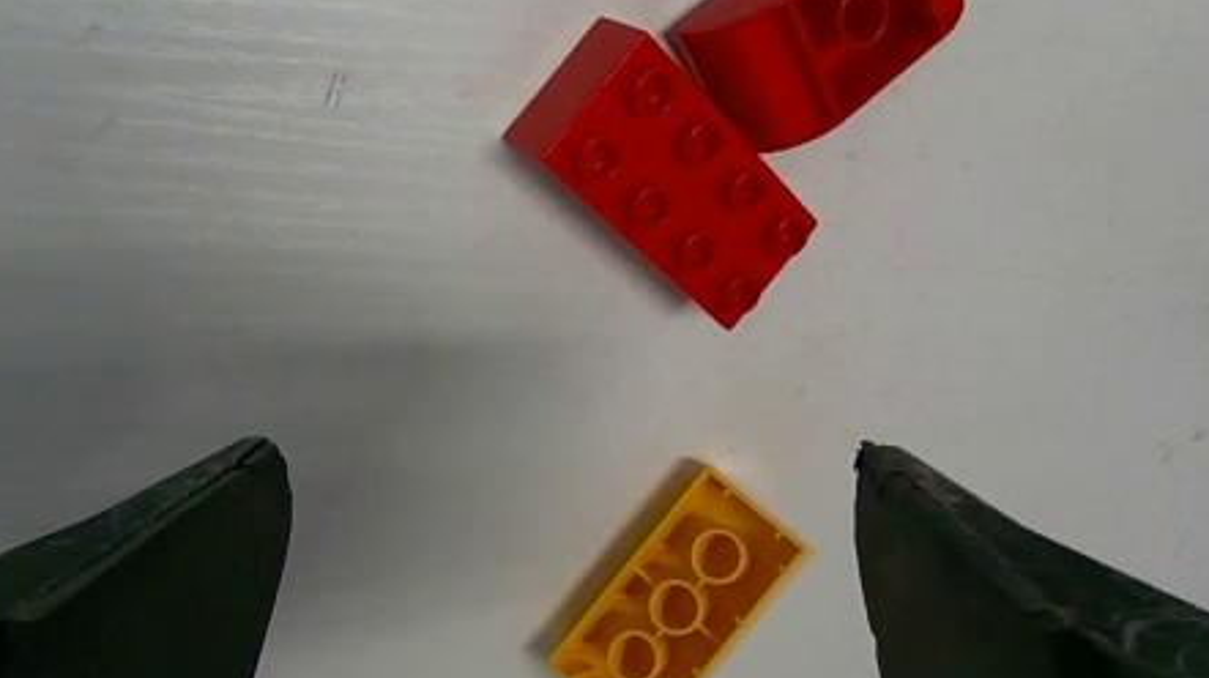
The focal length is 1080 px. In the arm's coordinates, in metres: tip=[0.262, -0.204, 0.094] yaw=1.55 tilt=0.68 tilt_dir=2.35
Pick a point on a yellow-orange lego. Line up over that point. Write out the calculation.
Yellow-orange lego: pixel (715, 556)
Going straight down, the gripper lands at: (378, 285)
Error right in the image ≈ 0.072 m
Error up in the image ≈ -0.079 m
Image right, in the arm's axes = (cos(yaw), sin(yaw)) = (cos(1.55), sin(1.55)) = (0.021, 1.000)
Image up, in the arm's axes = (-sin(yaw), cos(yaw)) = (-1.000, 0.021)
Move = error right × image right + error up × image up = 0.072 × (0.021, 1.000) + (-0.079) × (-1.000, 0.021) = (0.081, 0.070) m
Goal = tip + move = (0.262, -0.204) + (0.081, 0.070) = (0.343, -0.134) m
Distance to move = √(0.081² + 0.070²) = 0.107 m
Lined up before the move (within 0.02 m)? 0.107 ≥ 0.02, so no
